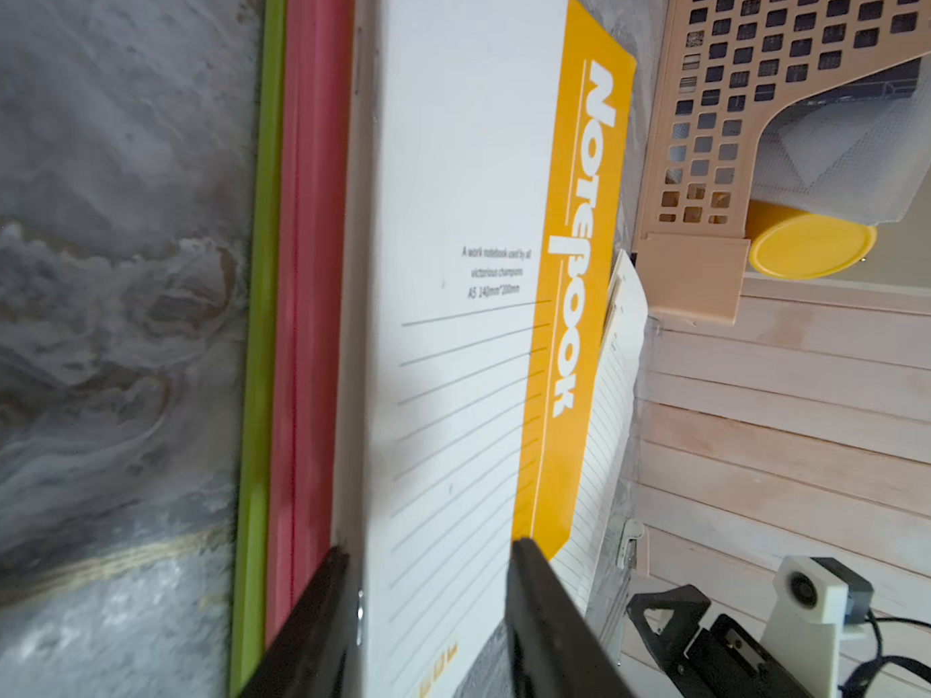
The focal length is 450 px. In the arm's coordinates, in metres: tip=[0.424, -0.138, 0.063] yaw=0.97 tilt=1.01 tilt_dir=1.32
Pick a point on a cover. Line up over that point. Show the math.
Cover: at (470, 169)
Going straight down, the gripper lands at: (389, 538)
Offset right in the picture: about 0.032 m
Offset up in the picture: about 0.077 m
Picture right, in the arm's axes = (cos(yaw), sin(yaw)) = (cos(0.97), sin(0.97)) = (0.565, 0.825)
Picture up, in the arm's axes = (-sin(yaw), cos(yaw)) = (-0.825, 0.565)
Move = offset right * picture right + offset up * picture up = 0.032 * (0.565, 0.825) + 0.077 * (-0.825, 0.565) = (-0.045, 0.070) m
Target = tip + move = (0.424, -0.138) + (-0.045, 0.070) = (0.379, -0.068) m
Length of the move = sqrt((-0.045)^2 + 0.070^2) = 0.083 m
Lined up already (within 0.02 m)? 0.083 >= 0.02, so no
